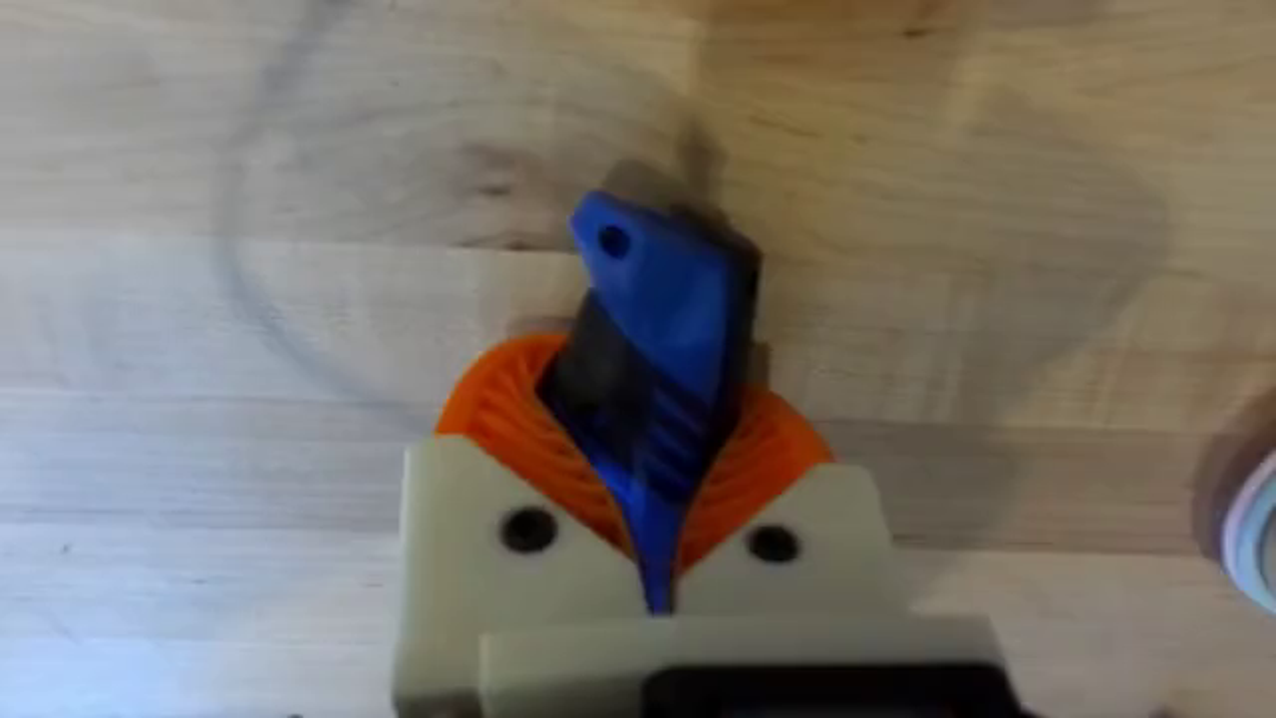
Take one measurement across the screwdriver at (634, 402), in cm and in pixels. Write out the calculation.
Physical size ~ 4.9 cm
Endpoints: (541, 385), (737, 422)
Apparent size = sqrt((737 - 541)**2 + (422 - 385)**2) = 199 px
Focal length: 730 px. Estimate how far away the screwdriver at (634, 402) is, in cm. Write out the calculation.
Distance = focal length * physical size / apparent size = 730 * 4.9 / 199 = 18.0 cm
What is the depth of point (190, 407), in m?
0.203
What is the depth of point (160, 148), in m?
0.174
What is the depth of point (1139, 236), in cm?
19.0
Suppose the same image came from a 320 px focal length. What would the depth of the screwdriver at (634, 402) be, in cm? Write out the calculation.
Distance = focal length * physical size / apparent size = 320 * 4.9 / 199 = 7.9 cm
